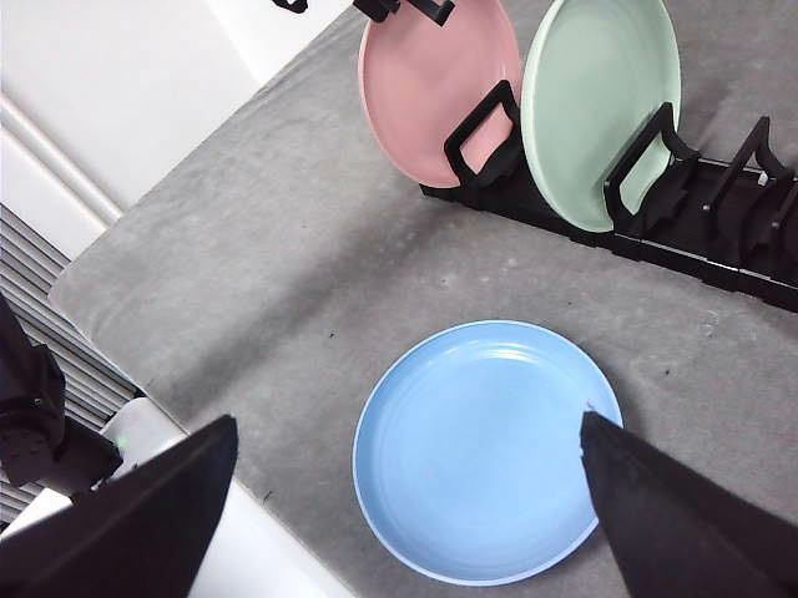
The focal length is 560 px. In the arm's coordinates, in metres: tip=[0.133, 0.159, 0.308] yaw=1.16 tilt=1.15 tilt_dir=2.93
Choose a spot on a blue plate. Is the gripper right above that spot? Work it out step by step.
Blue plate: pixel (479, 436)
Spot straight below the gripper: below the image
Offset right in the image ~ -0.061 m
Offset up in the image ~ 0.149 m
Image right, in the arm's axes = (cos(yaw), sin(yaw)) = (cos(1.16), sin(1.16)) = (0.399, 0.917)
Image up, in the arm's axes = (-sin(yaw), cos(yaw)) = (-0.917, 0.399)
Move = offset right * image right + offset up * image up = -0.061 * (0.399, 0.917) + 0.149 * (-0.917, 0.399) = (-0.161, 0.004) m
Goal = tip + move = (0.133, 0.159) + (-0.161, 0.004) = (-0.028, 0.163) m
Distance to move = sqrt((-0.161)**2 + 0.004**2) = 0.161 m
Lined up (within 0.02 m)? 0.161 >= 0.02, so no
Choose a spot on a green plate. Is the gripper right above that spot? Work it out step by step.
Green plate: pixel (599, 100)
Spot straight below the gripper: below the image
Offset right in the image ~ 0.093 m
Offset up in the image ~ 0.374 m
Image right, in the arm's axes = (cos(yaw), sin(yaw)) = (cos(1.16), sin(1.16)) = (0.399, 0.917)
Image up, in the arm's axes = (-sin(yaw), cos(yaw)) = (-0.917, 0.399)
Move = offset right * image right + offset up * image up = 0.093 * (0.399, 0.917) + 0.374 * (-0.917, 0.399) = (-0.306, 0.235) m
Goal = tip + move = (0.133, 0.159) + (-0.306, 0.235) = (-0.173, 0.394) m
Distance to move = sqrt((-0.306)**2 + 0.235**2) = 0.386 m
Lined up (within 0.02 m)? 0.386 >= 0.02, so no
